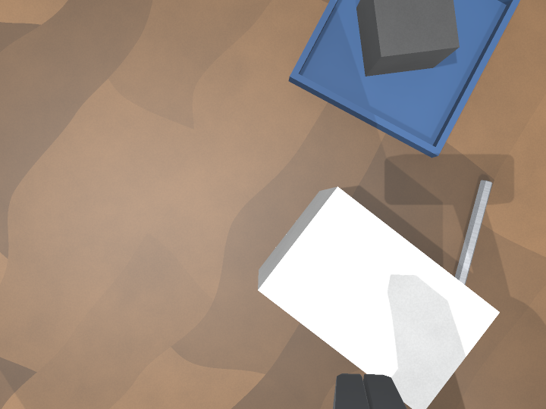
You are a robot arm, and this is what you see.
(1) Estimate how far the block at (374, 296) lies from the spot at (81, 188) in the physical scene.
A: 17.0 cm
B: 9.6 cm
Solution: A: 17.0 cm
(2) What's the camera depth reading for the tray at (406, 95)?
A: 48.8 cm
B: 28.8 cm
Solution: B: 28.8 cm
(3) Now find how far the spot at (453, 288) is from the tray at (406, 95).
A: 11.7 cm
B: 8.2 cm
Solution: A: 11.7 cm
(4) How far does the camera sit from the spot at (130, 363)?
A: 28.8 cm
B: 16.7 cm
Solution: A: 28.8 cm
